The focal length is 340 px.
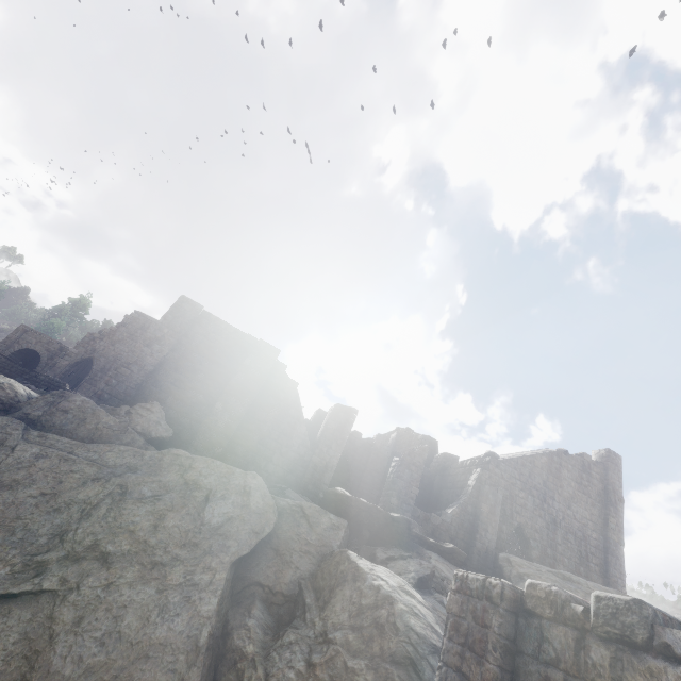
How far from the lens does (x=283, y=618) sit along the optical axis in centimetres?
937

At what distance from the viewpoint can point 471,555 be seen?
17.9 m

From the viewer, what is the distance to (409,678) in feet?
22.2

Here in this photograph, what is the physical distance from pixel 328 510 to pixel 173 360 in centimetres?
1023

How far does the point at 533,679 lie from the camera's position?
4.40 meters

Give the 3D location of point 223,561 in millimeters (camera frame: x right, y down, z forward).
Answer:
(-3211, 6084, 9383)

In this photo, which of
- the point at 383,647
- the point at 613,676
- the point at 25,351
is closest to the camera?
the point at 613,676

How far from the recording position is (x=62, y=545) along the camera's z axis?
8688 millimetres

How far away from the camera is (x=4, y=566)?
26.4 ft

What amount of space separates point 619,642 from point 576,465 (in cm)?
2393

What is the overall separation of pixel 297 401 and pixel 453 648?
44.2ft

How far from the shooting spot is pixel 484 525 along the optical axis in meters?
18.7

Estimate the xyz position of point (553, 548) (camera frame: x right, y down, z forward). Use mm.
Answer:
(12590, 12276, 20094)

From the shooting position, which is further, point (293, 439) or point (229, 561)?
point (293, 439)

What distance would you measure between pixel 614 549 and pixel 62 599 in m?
27.9

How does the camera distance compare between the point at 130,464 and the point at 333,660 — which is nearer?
the point at 333,660

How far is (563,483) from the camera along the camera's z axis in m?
22.2

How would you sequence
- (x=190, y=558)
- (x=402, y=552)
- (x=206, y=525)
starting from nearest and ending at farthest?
(x=190, y=558) → (x=206, y=525) → (x=402, y=552)

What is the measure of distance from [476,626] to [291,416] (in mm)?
13357

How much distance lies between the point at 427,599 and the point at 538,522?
47.5 feet

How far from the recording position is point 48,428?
11.9m

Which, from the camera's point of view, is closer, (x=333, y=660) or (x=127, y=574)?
(x=333, y=660)

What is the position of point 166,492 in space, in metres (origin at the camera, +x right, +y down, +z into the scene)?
(-5.37, 4.68, 10.51)
